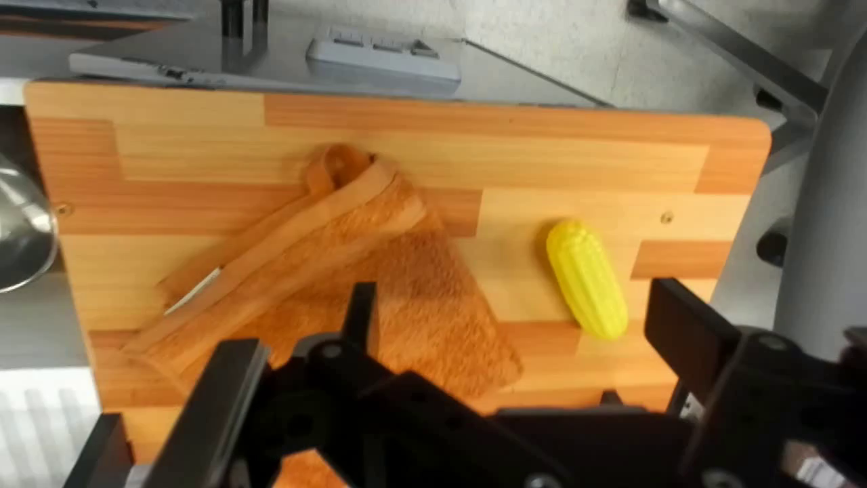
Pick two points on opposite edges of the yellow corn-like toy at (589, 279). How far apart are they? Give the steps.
Real size ≈ 3.3 cm
Opposite edges: (562, 291), (612, 270)
Size in pixels = √((612 - 562)² + (291 - 270)²) = 54 px
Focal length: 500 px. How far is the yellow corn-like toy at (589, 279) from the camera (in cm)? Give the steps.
Depth = focal length · real size / size in pixels = 500 · 3.3 / 54 = 30.6 cm
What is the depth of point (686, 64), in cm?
90.6
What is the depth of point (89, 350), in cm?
29.2
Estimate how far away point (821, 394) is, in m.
0.105
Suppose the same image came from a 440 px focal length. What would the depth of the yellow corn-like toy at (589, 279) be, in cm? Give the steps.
Depth = focal length · real size / size in pixels = 440 · 3.3 / 54 = 26.9 cm
